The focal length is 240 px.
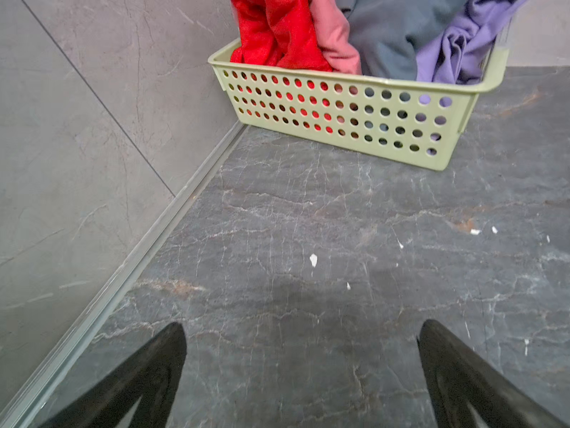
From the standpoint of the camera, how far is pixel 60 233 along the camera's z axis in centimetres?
25.5

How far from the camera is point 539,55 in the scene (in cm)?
29.9

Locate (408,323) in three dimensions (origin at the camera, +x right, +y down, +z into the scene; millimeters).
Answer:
(82, 67, 154)

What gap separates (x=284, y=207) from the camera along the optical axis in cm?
23.8

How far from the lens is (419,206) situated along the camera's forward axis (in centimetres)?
20.3

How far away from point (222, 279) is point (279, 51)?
0.782 feet

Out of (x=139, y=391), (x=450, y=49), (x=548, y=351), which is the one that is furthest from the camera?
(x=450, y=49)

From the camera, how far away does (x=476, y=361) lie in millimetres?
66

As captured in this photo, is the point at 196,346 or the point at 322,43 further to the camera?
the point at 322,43

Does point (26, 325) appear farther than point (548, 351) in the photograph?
Yes

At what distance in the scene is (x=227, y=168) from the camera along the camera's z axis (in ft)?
0.978

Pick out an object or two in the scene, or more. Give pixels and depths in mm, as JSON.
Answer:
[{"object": "yellow-green basket", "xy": [349, 115], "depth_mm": 228}]

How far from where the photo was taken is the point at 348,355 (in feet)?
0.501

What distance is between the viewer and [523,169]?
0.200m

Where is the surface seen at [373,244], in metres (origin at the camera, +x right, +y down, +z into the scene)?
(0.074, 0.023, 0.192)

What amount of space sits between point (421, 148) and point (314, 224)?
117 millimetres

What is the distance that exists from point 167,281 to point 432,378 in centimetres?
20.6

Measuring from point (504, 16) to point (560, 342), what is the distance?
0.234 metres
